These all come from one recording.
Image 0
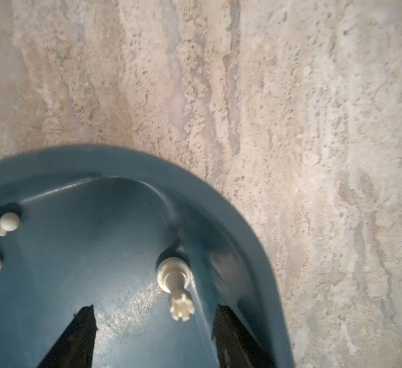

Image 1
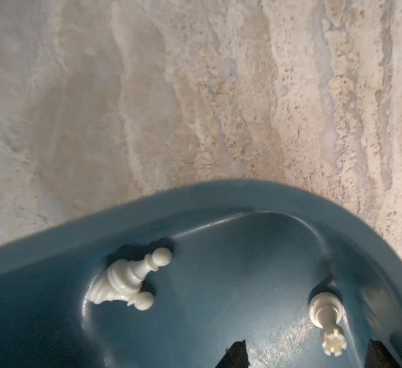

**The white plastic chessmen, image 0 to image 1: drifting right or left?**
right

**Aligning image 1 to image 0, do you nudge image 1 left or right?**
left

